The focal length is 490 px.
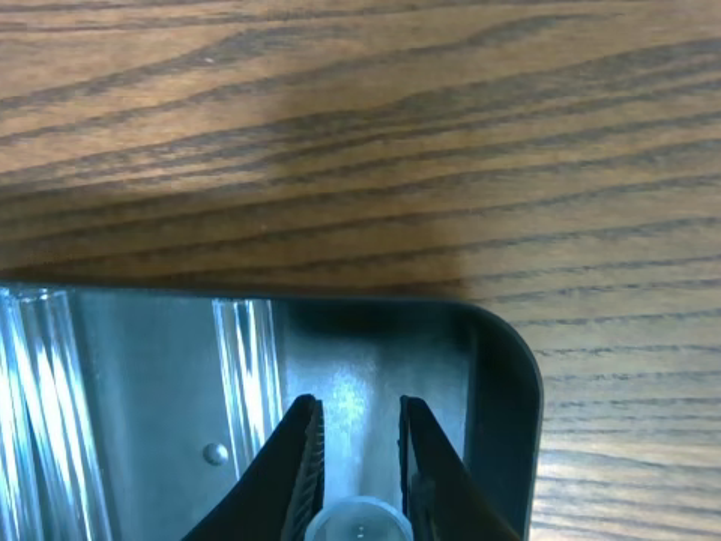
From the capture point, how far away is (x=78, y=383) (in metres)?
0.163

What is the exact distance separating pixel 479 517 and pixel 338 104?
0.118m

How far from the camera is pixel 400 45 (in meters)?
0.140

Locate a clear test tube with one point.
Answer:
(356, 522)

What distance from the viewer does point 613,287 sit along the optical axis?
0.471 feet

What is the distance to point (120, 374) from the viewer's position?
0.162m

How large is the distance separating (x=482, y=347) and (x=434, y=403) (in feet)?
0.077

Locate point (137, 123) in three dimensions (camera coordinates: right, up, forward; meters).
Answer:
(-0.069, 0.045, 0.152)

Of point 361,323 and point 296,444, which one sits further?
point 361,323

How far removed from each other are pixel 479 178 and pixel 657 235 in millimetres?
53

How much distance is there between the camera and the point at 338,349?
153 mm

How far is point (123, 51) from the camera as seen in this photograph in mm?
150

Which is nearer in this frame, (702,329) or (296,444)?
(296,444)

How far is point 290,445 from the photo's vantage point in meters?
0.078

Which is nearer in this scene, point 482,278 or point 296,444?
point 296,444

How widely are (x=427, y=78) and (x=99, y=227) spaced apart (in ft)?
0.370

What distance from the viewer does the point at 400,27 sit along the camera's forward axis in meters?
0.139

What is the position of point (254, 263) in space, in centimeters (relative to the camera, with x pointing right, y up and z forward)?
(-3.3, 0.2, 15.5)

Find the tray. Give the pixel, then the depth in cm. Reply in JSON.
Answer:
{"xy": [506, 392], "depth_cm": 14.6}
